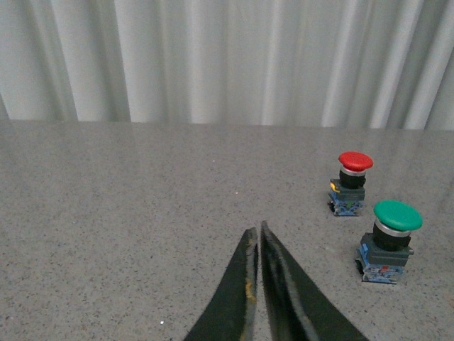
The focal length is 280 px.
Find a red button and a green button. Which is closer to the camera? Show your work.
Red button: at (355, 161), depth ~ 32.7 cm
Green button: at (396, 214), depth ~ 24.1 cm
Comparison: 24.1 < 32.7
Closer to the camera: green button
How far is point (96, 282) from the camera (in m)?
0.268
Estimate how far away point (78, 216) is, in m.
0.355
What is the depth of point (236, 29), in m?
0.587
